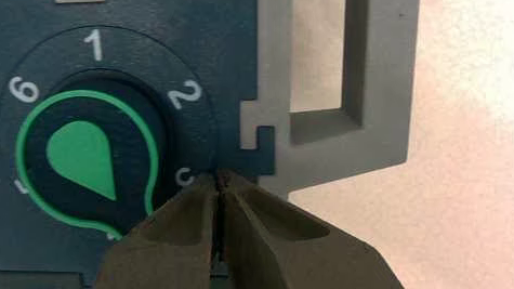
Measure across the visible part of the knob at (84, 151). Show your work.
Actual size ≈ 4.1 cm
Edge pixels: (17, 137), (160, 167)
Size in pixels = sqrt((160 - 17)^2 + (167 - 137)^2) = 146 px
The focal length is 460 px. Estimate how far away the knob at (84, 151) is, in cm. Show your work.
Distance from the camera = focal length * actual size / size in pixels = 460 * 4.1 / 146 = 12.9 cm
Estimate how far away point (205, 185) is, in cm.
12.2
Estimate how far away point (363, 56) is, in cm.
13.9
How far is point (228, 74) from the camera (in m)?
0.142
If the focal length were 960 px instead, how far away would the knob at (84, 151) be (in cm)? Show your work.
Distance from the camera = focal length * actual size / size in pixels = 960 * 4.1 / 146 = 27.0 cm
